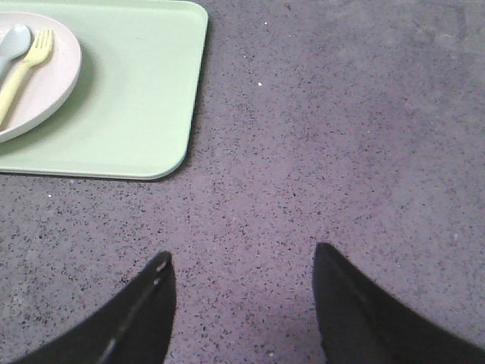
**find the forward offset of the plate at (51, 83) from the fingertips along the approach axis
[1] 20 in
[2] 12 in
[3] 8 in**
[2] 12 in

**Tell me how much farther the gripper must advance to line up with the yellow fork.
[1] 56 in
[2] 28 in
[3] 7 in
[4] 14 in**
[4] 14 in

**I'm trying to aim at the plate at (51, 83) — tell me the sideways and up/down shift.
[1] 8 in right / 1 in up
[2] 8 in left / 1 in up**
[2] 8 in left / 1 in up

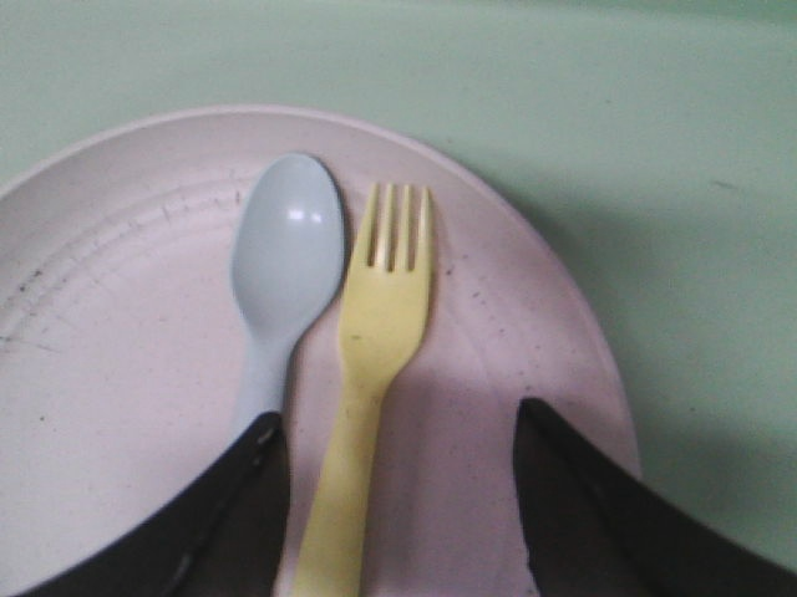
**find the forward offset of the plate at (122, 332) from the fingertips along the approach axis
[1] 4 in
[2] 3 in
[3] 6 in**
[2] 3 in

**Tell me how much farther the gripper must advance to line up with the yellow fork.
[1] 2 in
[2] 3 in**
[2] 3 in

